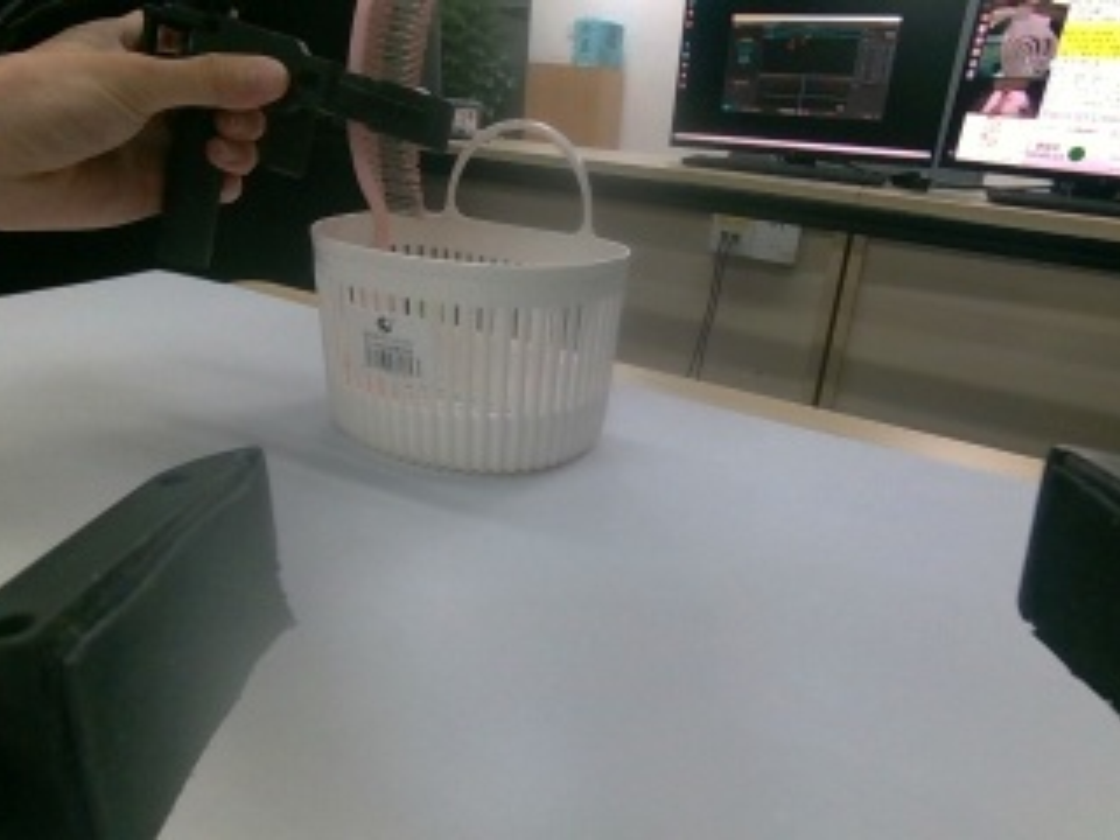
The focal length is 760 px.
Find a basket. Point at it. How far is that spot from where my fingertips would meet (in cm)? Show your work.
Where the fingertips would meet: at (640, 463), depth ≈ 11.2 cm
Basket: at (470, 358), depth ≈ 33.1 cm
Ahead = object depth - fingertip depth = 33.1 - 11.2 = 21.9 cm
Right of the fingertips ≈ -5.6 cm
Down from the fingertips ≈ -3.3 cm
Distance = sqrt(ahead^2 + right^2 + down^2) = sqrt(21.9^2 + (-5.6)^2 + (-3.3)^2) = 22.8 cm
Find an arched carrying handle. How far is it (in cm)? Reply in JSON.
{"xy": [526, 162], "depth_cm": 162.0}
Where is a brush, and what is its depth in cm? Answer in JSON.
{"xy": [397, 180], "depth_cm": 40.0}
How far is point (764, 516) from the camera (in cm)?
34.0
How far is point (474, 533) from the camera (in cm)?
30.9
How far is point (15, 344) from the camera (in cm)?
47.6
